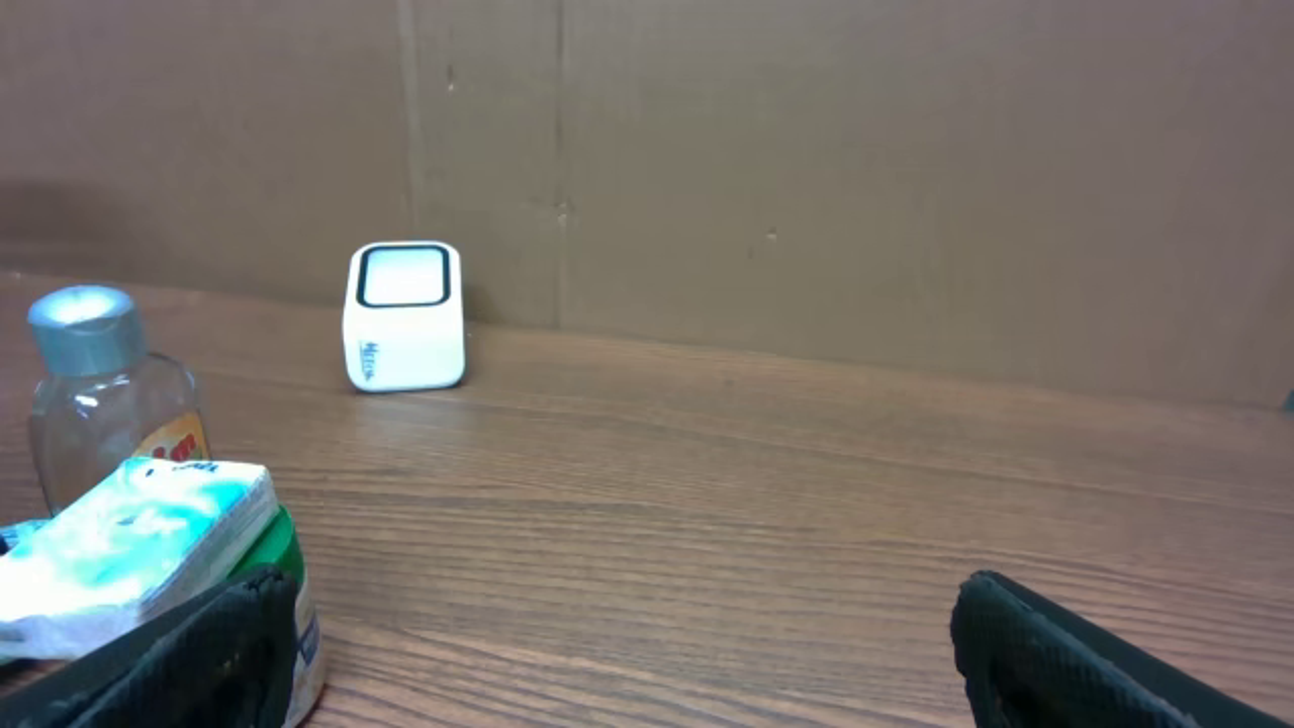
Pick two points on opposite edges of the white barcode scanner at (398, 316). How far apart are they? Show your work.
True span ~ 8.8 cm
Endpoints: (344, 316), (461, 316)
Apparent span = 461 - 344 = 117 px
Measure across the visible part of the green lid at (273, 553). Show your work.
True span ~ 2.2 cm
Endpoints: (257, 540), (302, 575)
Apparent span = sqrt((302 - 257)**2 + (575 - 540)**2) = 57 px
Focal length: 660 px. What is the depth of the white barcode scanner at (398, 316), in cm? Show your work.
Depth = focal length * true span / apparent span = 660 * 8.8 / 117 = 49.6 cm
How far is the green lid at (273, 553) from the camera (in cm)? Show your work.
Depth = focal length * true span / apparent span = 660 * 2.2 / 57 = 25.5 cm
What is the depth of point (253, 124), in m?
0.62
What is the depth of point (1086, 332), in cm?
56.4
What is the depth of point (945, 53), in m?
0.50
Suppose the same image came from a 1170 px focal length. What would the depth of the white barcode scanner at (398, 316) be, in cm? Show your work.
Depth = focal length * true span / apparent span = 1170 * 8.8 / 117 = 88.0 cm
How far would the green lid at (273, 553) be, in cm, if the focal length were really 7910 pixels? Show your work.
Depth = focal length * true span / apparent span = 7910 * 2.2 / 57 = 305.3 cm
